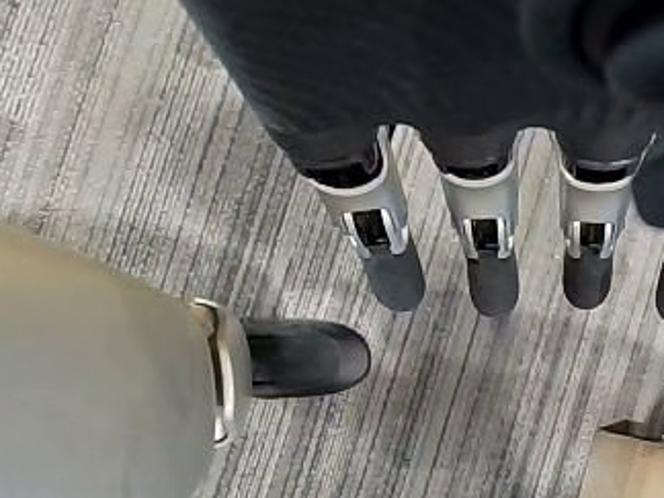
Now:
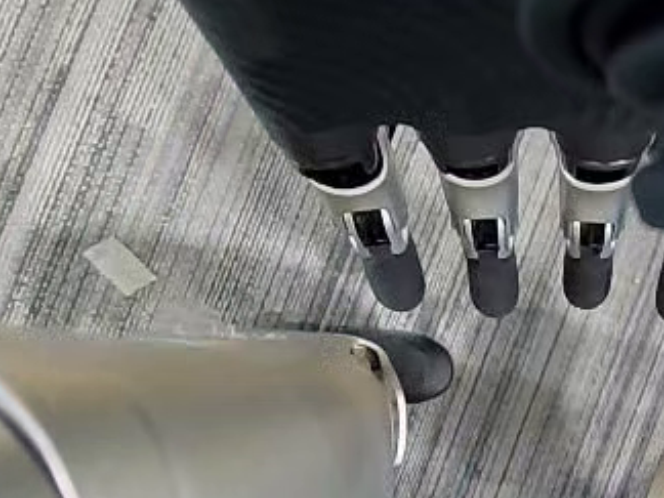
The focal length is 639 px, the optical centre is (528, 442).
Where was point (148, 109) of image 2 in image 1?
[20, 99]
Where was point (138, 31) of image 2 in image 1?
[4, 18]
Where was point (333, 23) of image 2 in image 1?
on the gripper
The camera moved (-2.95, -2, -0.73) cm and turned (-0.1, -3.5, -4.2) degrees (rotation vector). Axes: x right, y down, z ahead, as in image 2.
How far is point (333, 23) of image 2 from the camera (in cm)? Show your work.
Match in image 1: it moves with the camera, so can't triangulate
Depth: about 7.6 cm
